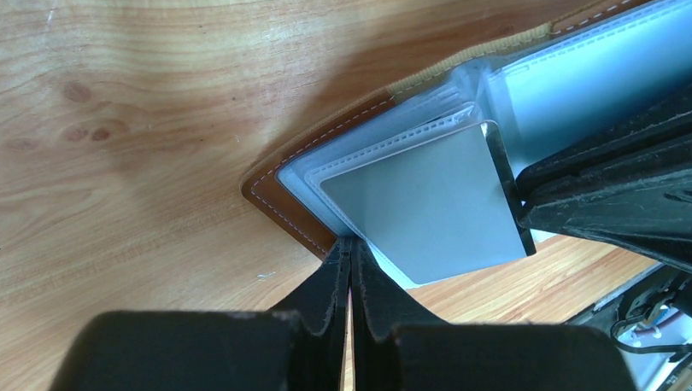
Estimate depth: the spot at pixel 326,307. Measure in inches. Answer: 3.1 in
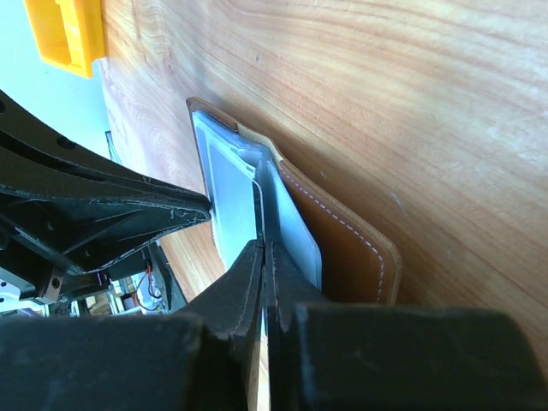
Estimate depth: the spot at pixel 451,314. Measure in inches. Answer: 1.4 in
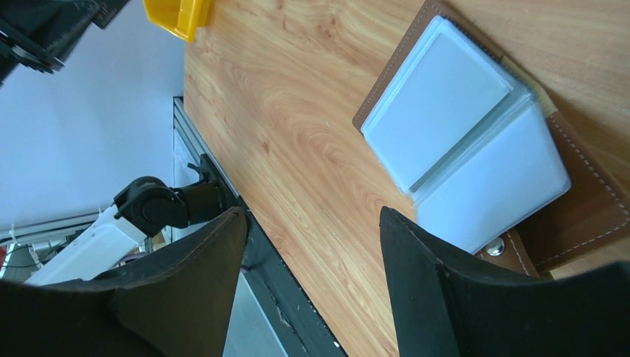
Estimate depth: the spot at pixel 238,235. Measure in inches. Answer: 5.3 in
